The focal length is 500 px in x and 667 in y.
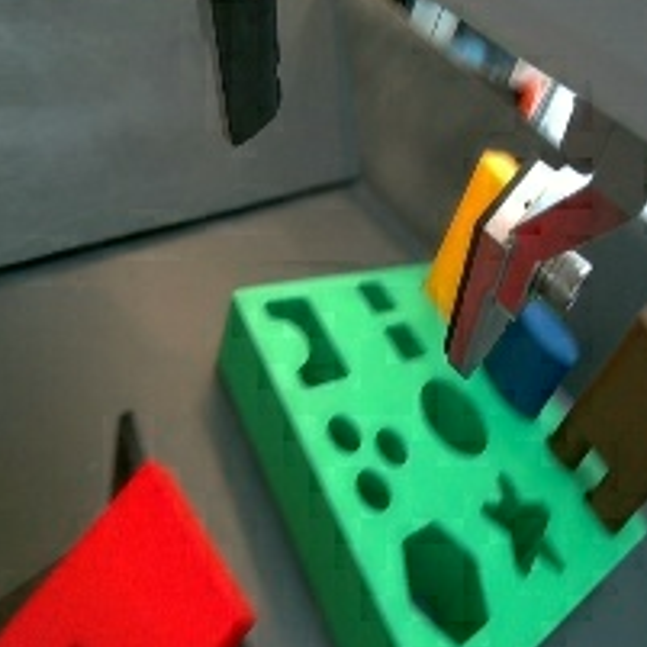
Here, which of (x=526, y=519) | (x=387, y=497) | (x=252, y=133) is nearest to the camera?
(x=252, y=133)

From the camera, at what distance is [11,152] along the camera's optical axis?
0.346m

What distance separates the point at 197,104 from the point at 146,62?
52 millimetres

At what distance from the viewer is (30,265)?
35.7 cm

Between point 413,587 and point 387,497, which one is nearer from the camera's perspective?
point 387,497

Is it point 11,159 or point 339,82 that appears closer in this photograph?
point 11,159

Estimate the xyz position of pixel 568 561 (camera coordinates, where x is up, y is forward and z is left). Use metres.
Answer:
(-0.111, 0.310, -0.152)

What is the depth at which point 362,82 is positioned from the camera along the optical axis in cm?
61.3

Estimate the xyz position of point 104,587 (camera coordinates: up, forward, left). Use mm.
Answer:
(-75, 191, 83)

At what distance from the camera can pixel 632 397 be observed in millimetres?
319

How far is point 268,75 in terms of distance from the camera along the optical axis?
15.6 centimetres

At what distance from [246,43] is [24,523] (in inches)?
8.74

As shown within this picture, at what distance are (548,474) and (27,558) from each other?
0.322m

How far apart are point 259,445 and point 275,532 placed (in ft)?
0.143

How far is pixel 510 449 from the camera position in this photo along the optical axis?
35.2 centimetres

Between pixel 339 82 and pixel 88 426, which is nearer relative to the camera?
pixel 88 426

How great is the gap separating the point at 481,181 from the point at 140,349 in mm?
268

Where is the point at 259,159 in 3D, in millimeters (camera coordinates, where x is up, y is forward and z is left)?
(125, 508, 65)

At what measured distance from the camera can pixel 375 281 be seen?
16.30 inches

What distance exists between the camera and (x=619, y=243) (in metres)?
0.475

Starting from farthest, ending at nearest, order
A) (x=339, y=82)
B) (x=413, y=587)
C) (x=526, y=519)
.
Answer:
(x=339, y=82)
(x=526, y=519)
(x=413, y=587)

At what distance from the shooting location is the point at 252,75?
0.497ft

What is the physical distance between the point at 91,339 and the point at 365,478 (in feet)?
0.644
